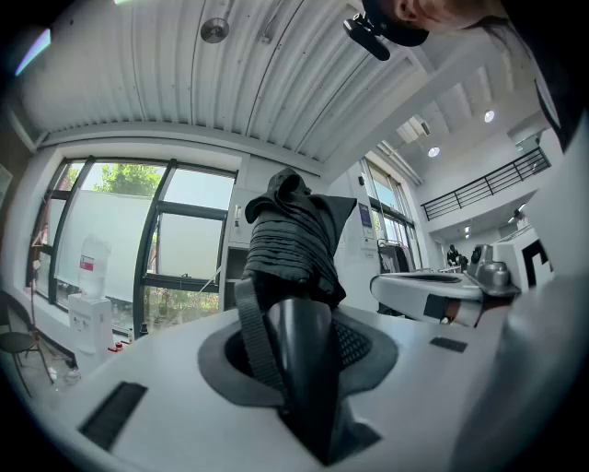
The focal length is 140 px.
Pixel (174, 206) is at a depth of 1.31 m.
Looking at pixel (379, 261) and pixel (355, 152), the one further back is pixel (379, 261).
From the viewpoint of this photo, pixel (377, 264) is 2.20 m away.
